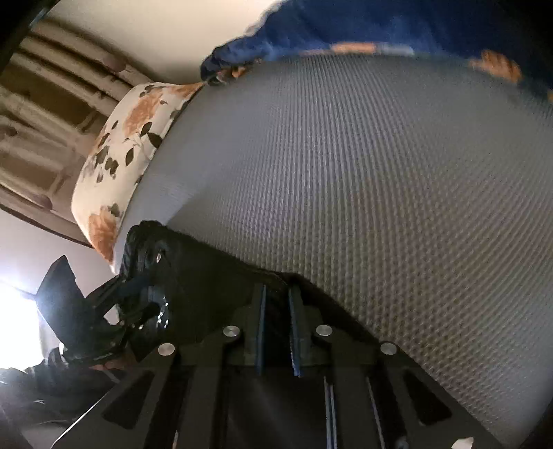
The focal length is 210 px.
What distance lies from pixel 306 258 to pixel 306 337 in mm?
80

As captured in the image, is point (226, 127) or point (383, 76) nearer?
point (383, 76)

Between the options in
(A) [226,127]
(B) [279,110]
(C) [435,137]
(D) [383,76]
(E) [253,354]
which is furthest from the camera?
(A) [226,127]

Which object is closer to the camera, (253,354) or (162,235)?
(253,354)

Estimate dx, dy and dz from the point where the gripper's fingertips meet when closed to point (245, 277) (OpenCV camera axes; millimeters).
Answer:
(-22, -7, 11)

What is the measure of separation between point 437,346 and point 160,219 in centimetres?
36.5

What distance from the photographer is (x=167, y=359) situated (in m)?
0.062

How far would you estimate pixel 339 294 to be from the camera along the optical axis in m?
0.130

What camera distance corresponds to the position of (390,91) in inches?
6.25

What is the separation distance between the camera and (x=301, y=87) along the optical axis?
0.234m

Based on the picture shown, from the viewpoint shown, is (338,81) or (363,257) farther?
(338,81)

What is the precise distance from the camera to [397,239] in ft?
0.404

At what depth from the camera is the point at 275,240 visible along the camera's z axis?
0.566 feet

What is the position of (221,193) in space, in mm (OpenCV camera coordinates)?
(-63, -46, 235)

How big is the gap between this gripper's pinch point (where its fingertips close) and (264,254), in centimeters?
5.0

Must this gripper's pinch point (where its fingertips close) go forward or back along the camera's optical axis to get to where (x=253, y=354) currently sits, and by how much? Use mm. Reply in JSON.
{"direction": "back", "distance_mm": 61}

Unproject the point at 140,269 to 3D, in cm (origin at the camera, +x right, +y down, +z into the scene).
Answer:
(-16.3, 4.2, 21.5)

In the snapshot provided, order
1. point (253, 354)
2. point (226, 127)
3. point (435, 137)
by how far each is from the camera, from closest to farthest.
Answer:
1. point (253, 354)
2. point (435, 137)
3. point (226, 127)

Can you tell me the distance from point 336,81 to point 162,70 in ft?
2.653

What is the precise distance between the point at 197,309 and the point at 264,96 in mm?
297

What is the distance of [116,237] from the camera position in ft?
1.603

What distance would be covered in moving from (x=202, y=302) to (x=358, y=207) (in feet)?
0.454

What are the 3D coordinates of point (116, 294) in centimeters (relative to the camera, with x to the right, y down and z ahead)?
(-19.0, 7.1, 19.2)

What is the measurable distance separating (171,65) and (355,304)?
0.911m

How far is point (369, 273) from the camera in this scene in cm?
12.6

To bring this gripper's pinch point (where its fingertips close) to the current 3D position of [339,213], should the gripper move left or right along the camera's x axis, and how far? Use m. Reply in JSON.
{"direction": "right", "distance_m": 0.045}

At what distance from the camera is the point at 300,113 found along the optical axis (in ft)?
0.704
